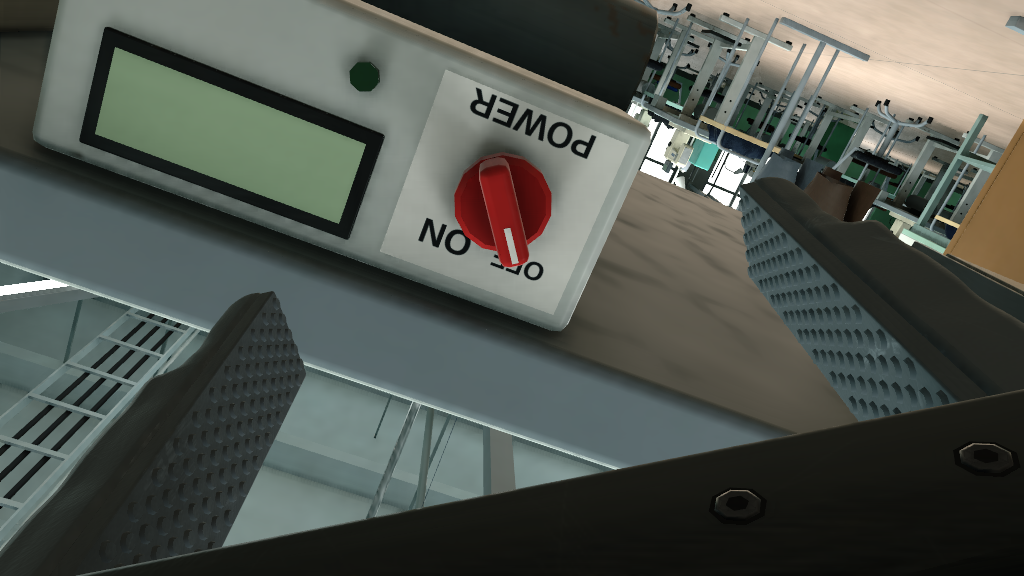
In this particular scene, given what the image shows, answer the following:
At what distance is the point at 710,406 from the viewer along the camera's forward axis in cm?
29.6

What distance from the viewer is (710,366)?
33.9 centimetres

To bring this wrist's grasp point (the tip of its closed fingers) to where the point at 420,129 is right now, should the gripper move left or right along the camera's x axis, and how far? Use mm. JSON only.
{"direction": "left", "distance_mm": 31}

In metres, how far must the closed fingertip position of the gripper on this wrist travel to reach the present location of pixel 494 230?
0.065

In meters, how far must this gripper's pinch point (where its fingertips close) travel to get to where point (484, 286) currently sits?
0.100

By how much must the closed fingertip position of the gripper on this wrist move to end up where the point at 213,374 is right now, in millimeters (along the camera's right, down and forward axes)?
(-57, 17, -38)

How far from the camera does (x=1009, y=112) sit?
4.340 metres

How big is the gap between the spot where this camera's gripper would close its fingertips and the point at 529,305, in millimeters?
103

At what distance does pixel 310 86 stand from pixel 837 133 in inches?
497.32

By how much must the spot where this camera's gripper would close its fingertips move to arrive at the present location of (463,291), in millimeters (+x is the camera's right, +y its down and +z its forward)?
(-18, 2, 100)

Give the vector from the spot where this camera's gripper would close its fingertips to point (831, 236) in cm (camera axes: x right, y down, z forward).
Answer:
(5.6, -0.8, -4.9)

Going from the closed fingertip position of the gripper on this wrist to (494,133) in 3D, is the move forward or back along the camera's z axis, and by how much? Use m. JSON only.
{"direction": "forward", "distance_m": 0.081}

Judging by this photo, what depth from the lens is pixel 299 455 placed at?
17.406ft

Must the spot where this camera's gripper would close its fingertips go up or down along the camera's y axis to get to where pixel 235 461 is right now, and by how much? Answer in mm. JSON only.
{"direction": "down", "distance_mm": 34}

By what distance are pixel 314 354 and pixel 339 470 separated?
17.532 feet

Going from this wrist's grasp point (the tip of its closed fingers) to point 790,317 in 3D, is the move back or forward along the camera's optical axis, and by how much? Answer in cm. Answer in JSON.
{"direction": "back", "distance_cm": 3.2}

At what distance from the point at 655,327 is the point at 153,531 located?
0.895 ft

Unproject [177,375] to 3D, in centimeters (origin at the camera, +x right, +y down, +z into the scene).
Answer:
(-6.4, 1.7, 14.9)

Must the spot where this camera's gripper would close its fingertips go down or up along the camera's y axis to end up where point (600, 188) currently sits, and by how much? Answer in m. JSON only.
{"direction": "up", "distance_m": 0.034}

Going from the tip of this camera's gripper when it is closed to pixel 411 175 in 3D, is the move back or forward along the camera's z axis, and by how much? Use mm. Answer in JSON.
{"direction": "forward", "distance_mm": 85}
